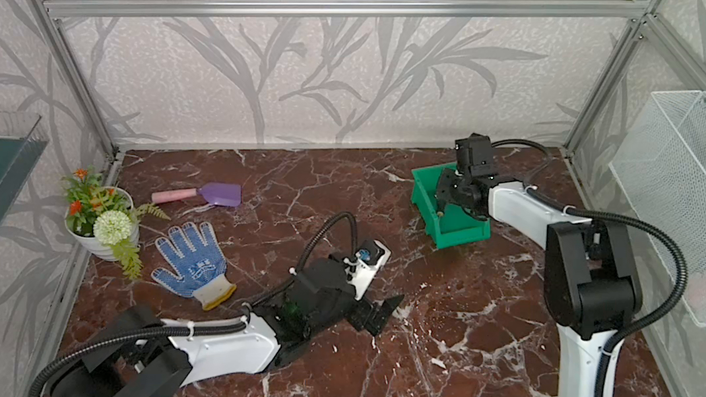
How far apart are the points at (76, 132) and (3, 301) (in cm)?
42.4
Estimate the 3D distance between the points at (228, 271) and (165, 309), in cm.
14.3
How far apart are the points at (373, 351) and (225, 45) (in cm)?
70.0
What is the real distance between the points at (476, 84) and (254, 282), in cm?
68.3
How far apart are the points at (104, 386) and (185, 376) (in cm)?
7.8
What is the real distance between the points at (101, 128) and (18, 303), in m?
0.455
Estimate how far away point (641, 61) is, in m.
1.030
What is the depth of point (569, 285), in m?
0.576
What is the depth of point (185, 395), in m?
0.852
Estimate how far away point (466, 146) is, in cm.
86.8
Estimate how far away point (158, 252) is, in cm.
103.9
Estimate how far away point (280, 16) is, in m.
1.010
